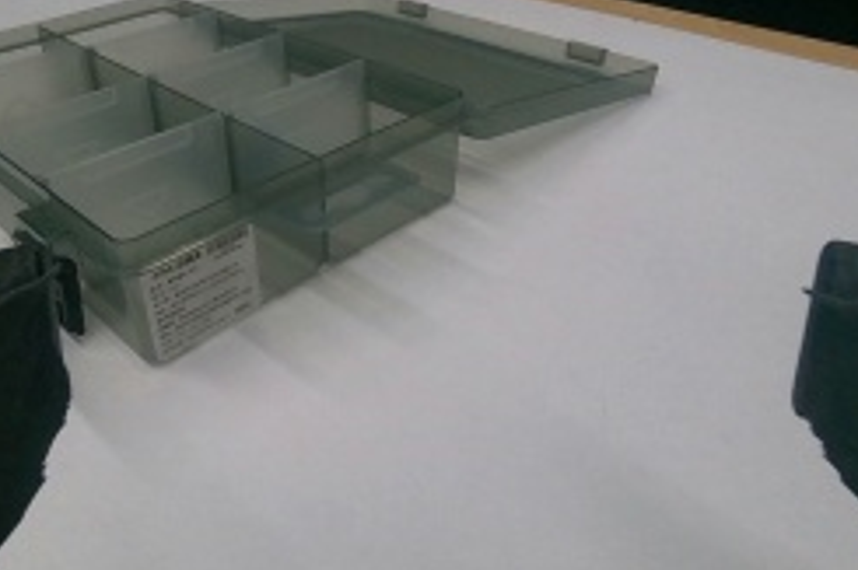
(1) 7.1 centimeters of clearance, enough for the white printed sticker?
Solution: Yes.
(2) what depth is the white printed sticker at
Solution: 20.4 centimeters.
